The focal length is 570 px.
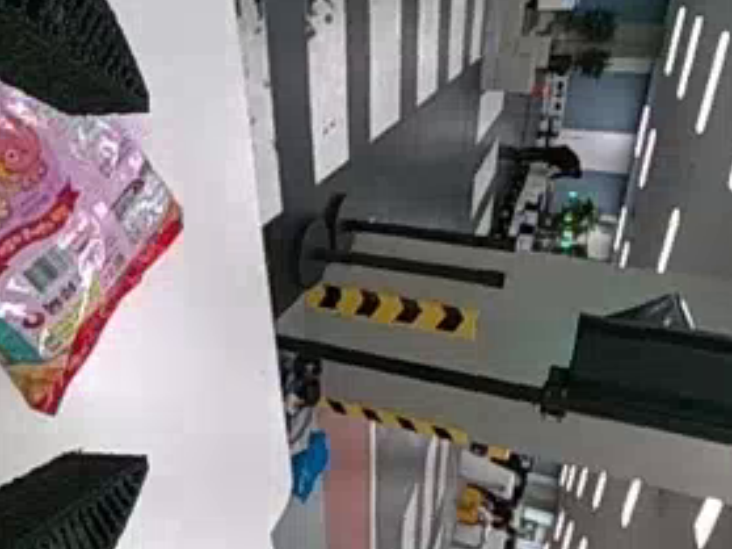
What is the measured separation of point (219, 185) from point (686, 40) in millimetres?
11363

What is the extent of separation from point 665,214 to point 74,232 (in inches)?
381.20

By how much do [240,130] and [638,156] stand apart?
13.53 metres

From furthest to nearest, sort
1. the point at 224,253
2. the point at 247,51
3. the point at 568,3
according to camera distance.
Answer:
the point at 568,3
the point at 247,51
the point at 224,253

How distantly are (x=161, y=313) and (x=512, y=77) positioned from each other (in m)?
6.37

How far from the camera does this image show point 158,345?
51.6 cm

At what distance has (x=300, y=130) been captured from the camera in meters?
2.38

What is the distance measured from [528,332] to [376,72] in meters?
1.65

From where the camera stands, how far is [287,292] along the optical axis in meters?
2.50

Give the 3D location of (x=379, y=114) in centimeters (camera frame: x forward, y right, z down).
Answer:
(327.1, 7.5, -91.6)

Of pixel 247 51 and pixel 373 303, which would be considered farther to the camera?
pixel 373 303

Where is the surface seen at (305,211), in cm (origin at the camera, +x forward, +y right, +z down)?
(254.1, -26.9, -28.0)

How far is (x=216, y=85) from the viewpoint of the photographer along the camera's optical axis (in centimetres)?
53.7

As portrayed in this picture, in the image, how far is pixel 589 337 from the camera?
5.268 feet

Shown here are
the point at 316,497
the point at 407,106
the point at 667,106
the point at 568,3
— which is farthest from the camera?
the point at 667,106

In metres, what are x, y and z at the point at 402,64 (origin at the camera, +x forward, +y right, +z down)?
(3.534, 0.227, -1.299)

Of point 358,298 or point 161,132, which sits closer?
point 161,132

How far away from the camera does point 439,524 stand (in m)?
9.05

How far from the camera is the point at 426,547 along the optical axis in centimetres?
819.9

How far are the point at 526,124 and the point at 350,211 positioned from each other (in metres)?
10.76

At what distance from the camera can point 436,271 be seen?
2.41m

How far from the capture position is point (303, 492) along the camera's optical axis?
2823mm

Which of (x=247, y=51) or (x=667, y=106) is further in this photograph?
(x=667, y=106)
